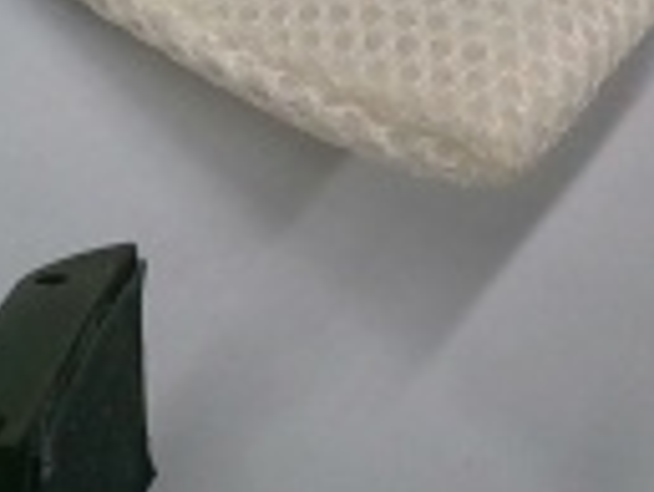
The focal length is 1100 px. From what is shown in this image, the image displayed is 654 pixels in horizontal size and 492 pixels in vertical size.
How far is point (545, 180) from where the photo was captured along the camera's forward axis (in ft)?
0.575

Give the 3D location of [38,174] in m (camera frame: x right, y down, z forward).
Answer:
(-0.039, -0.009, 0.150)

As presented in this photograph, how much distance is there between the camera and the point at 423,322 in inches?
6.28

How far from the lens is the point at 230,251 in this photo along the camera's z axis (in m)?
0.154

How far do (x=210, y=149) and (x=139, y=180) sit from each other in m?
0.011

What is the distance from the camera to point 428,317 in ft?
0.526

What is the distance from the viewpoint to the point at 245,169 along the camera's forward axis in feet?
0.523

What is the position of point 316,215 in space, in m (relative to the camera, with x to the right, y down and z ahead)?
(-0.002, -0.004, 0.160)

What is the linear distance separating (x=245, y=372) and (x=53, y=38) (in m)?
0.055

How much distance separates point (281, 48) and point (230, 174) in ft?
0.066

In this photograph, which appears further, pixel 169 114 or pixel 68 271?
pixel 169 114

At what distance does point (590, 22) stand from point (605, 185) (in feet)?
0.115

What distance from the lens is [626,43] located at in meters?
0.156

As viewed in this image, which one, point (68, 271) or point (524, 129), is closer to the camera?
point (68, 271)

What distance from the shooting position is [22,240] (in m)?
0.146

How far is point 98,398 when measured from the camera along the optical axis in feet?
0.286

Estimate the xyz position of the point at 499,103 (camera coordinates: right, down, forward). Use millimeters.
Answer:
(22, -18, 142)

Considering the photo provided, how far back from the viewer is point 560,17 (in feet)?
0.495

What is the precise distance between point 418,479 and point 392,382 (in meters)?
0.014
